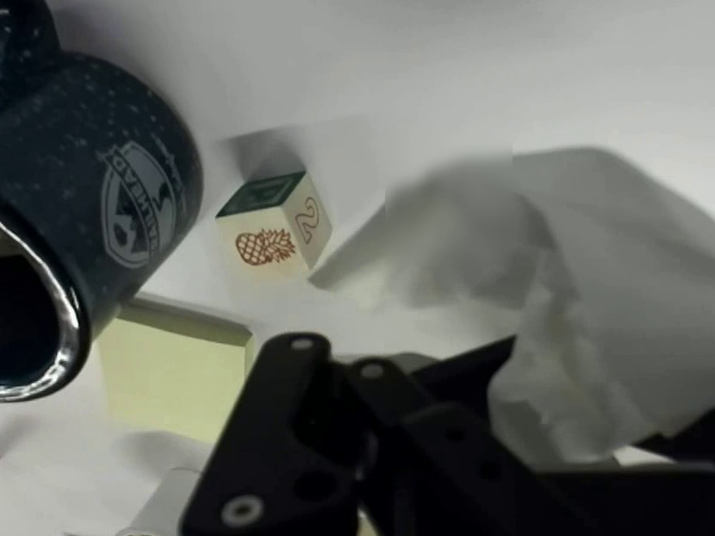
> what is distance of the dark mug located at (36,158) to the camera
191mm.
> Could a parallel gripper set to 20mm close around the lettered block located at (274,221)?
No.
